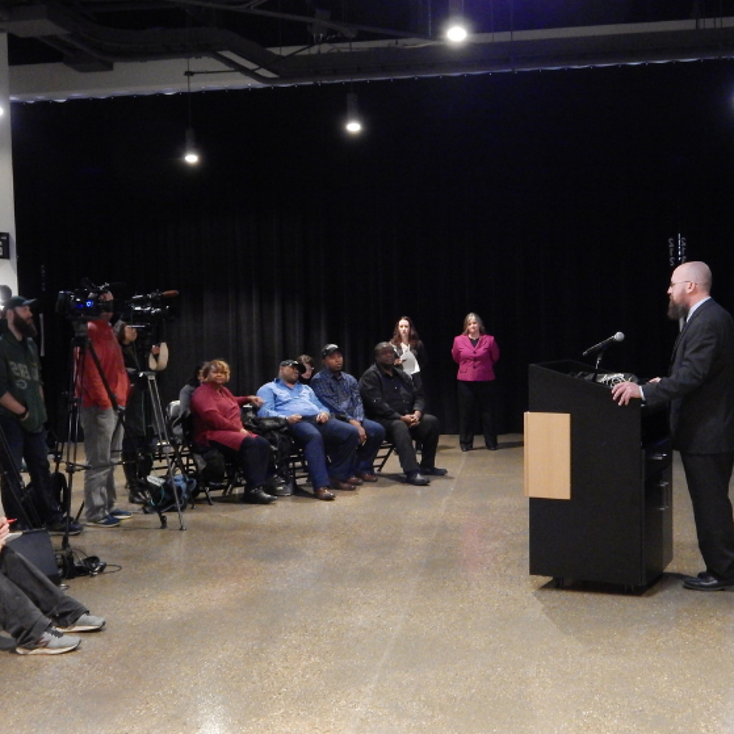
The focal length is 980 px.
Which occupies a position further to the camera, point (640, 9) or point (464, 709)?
point (640, 9)

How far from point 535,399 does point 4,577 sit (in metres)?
2.32

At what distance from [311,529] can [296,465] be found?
2338mm

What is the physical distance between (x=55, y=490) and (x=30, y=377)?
77 centimetres

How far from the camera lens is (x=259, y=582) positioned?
470 centimetres

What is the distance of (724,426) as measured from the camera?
4.20 metres

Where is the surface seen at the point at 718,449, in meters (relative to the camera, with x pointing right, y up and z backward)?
(1.52, -0.36, -4.19)

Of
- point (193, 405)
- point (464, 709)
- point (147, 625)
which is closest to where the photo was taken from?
point (464, 709)

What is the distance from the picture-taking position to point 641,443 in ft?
13.8

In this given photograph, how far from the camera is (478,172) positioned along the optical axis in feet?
35.4

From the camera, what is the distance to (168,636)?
3.90 meters

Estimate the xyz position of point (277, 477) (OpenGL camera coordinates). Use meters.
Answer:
(-0.66, -0.82, -7.23)

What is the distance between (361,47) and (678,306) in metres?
7.39

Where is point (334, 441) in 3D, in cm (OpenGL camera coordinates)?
(-25, -57, -741)

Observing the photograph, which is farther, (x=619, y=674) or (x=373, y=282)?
(x=373, y=282)

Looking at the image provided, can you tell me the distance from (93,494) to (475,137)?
6.36m

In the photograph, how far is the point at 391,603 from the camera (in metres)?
4.28

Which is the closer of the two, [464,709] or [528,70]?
[464,709]

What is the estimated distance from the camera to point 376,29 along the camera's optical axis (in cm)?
896

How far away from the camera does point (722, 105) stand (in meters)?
10.3

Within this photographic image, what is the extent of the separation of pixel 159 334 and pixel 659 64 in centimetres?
610

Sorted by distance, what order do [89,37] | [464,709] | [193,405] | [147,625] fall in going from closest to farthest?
[464,709]
[147,625]
[193,405]
[89,37]

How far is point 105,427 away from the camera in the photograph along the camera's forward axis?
617 centimetres
